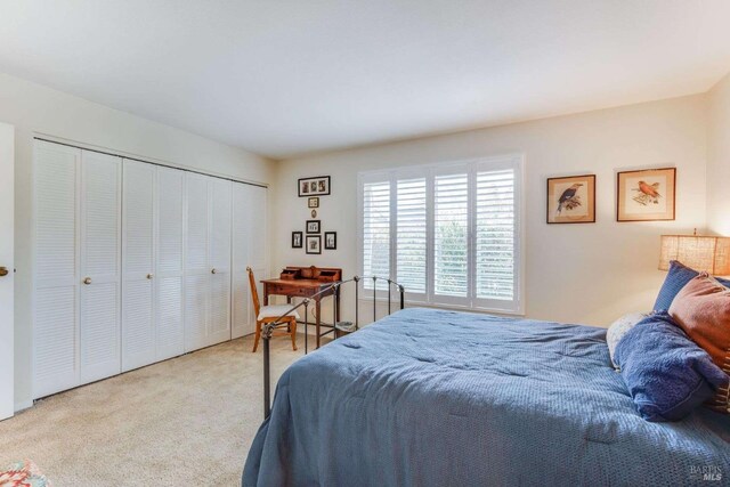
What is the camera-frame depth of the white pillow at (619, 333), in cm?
166.8
